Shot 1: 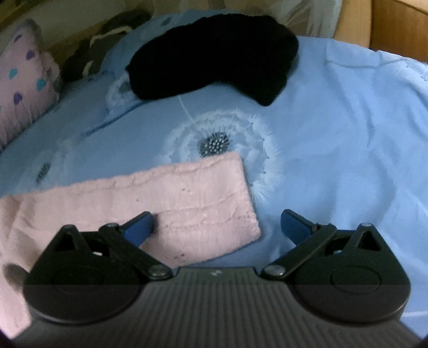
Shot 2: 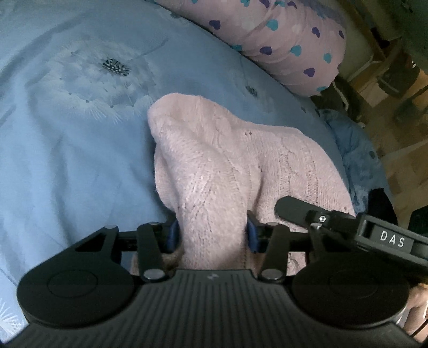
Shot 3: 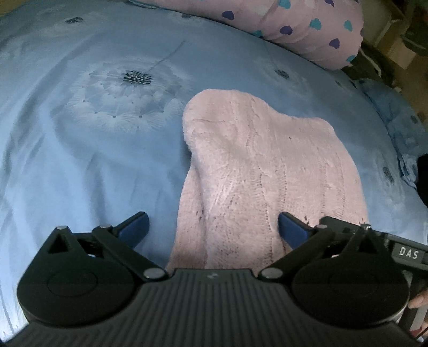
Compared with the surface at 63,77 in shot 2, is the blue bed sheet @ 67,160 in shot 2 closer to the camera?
yep

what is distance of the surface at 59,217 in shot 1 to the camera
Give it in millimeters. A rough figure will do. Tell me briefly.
Maybe 166 millimeters.

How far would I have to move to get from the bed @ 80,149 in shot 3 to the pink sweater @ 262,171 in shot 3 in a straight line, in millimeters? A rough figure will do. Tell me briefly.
My estimate is 177 millimeters.

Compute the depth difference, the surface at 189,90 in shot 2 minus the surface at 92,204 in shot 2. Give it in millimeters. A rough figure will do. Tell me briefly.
The surface at 189,90 in shot 2 sits 173 millimeters further back.

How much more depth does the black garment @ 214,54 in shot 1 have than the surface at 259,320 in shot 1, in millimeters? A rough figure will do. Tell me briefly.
About 260 millimeters further away.

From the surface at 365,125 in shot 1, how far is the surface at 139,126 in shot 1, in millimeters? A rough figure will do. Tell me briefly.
The distance is about 299 millimeters.

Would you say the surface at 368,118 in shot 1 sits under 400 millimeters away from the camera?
yep

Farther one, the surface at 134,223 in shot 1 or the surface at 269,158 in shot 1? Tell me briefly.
The surface at 269,158 in shot 1 lies farther out.

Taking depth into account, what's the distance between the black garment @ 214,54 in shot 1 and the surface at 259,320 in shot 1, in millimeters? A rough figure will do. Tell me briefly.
Straight line: 340 millimeters.

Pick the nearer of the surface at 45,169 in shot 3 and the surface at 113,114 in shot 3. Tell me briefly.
Going with the surface at 45,169 in shot 3.

